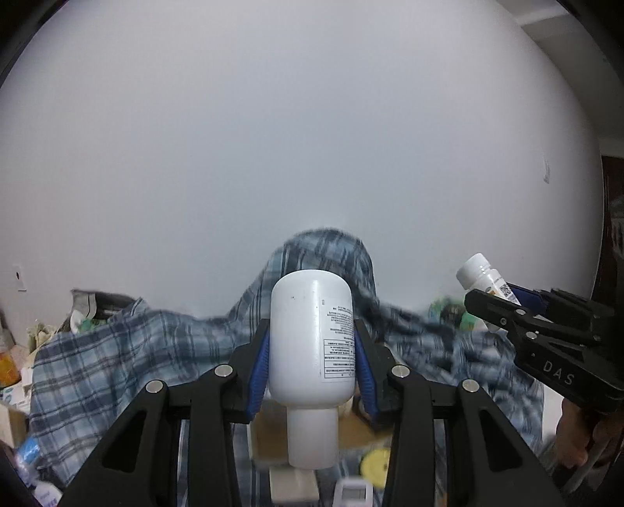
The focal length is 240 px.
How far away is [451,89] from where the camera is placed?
46.4cm

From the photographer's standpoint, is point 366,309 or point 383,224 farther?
point 383,224

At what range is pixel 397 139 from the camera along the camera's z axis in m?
0.48

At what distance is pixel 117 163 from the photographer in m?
0.36

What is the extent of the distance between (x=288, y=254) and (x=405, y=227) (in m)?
0.33

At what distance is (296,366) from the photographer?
9.2 cm

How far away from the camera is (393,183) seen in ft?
1.66

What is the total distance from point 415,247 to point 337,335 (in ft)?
1.74

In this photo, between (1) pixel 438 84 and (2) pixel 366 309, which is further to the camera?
(1) pixel 438 84

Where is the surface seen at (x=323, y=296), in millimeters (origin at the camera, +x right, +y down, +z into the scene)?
(5, 15, 107)

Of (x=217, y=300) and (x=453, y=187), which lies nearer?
(x=217, y=300)

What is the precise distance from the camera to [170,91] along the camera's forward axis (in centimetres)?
34.4

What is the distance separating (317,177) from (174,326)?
392mm

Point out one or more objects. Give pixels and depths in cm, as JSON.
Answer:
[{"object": "blue plaid shirt", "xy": [129, 351], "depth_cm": 28.8}, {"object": "large white bottle", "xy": [312, 335], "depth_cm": 9.7}]

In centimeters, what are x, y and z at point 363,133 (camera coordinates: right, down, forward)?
(11.3, -28.5, 46.2)

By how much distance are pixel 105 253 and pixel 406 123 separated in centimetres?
76.5

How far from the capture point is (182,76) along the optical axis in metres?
0.34

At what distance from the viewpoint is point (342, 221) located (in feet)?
1.66
